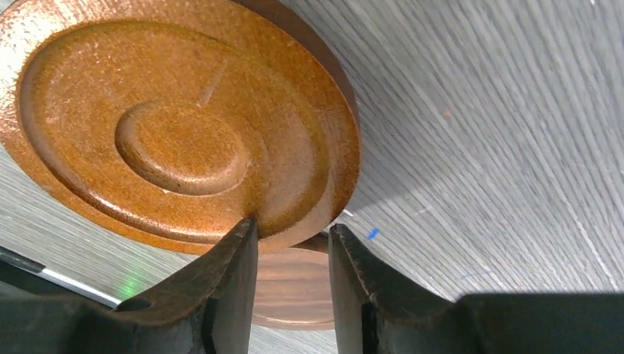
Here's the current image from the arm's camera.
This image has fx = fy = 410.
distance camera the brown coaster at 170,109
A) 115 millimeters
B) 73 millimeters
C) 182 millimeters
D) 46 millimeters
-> A) 115 millimeters
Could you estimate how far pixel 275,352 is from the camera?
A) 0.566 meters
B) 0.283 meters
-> B) 0.283 meters
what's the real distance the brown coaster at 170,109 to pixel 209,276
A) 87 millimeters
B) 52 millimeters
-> B) 52 millimeters
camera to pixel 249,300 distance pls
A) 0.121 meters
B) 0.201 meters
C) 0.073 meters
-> A) 0.121 meters
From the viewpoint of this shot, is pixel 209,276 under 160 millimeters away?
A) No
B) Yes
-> B) Yes
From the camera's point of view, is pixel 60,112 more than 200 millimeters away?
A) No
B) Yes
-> A) No
